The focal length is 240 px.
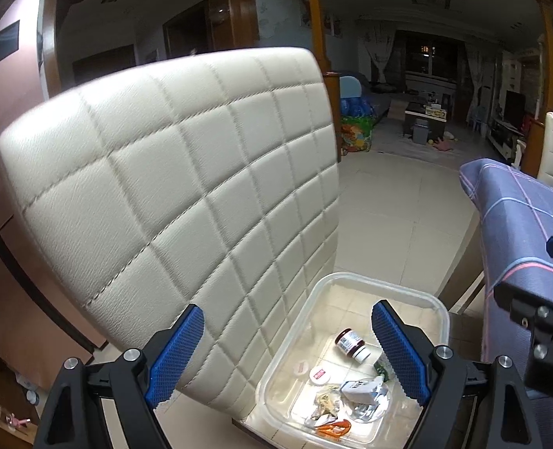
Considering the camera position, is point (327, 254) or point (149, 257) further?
point (327, 254)

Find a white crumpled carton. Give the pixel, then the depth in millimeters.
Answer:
(361, 390), 299 millimeters

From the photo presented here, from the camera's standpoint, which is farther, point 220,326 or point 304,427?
point 304,427

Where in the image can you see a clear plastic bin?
[440, 318]

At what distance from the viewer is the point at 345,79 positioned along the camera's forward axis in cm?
220.0

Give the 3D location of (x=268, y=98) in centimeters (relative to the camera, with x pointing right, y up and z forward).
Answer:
(-1.0, 13.8, 23.9)

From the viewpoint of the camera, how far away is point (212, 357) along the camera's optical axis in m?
0.206

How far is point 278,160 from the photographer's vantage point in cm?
26.8

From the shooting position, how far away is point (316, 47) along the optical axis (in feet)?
5.452

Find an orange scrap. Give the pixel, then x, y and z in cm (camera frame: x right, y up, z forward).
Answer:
(333, 429), at (9.1, -34.1, 28.5)

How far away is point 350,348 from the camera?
1.255 feet

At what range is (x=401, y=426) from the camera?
26.4 centimetres

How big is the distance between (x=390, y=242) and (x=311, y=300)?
1123mm

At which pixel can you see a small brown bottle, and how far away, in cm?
(351, 343), 38.7 cm

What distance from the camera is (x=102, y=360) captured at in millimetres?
839

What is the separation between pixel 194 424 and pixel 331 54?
4828mm

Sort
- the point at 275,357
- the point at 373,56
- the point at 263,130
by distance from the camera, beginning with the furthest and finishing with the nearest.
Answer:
the point at 373,56
the point at 275,357
the point at 263,130

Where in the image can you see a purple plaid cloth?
[542,223]

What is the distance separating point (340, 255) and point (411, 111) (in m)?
2.530

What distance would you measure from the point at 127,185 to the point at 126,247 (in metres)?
0.039

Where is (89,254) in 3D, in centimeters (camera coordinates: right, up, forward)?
(-10.7, -1.5, 10.6)

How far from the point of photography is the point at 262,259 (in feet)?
0.901
